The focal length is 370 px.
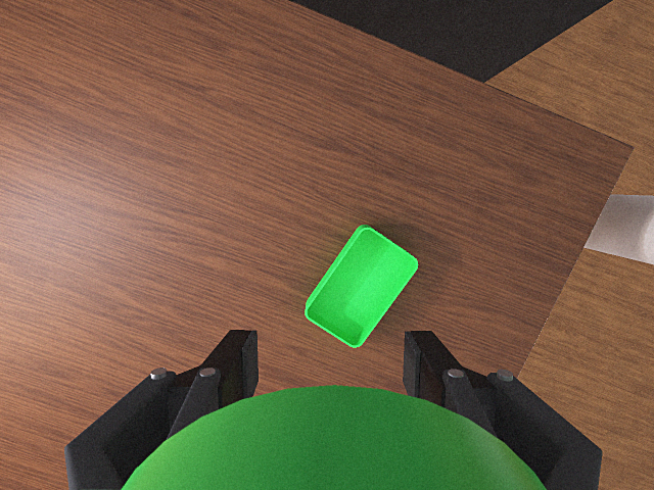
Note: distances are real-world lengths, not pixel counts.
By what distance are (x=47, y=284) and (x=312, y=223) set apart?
310 millimetres

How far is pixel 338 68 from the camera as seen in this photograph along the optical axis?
39.1 cm

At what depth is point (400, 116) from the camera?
1.311 feet

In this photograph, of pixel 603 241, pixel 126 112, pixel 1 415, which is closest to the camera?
pixel 126 112

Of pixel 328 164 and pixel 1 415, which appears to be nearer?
pixel 328 164

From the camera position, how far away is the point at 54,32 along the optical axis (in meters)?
0.39

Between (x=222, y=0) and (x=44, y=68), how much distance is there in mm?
199

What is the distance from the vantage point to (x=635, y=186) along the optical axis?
113.3 centimetres

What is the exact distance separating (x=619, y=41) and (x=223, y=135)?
124.7cm

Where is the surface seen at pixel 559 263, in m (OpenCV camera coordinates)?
(0.265, 0.022, 0.426)

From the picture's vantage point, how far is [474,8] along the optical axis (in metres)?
0.73

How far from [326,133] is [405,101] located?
9.0 cm

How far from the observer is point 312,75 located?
392mm

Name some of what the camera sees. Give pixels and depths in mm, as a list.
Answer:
- tray [360,286]: 426 mm

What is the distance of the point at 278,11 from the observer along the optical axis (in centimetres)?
38.2

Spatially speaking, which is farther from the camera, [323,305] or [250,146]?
[323,305]

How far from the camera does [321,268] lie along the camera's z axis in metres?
0.43

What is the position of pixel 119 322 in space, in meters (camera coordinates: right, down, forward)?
(-0.242, 0.090, 0.435)
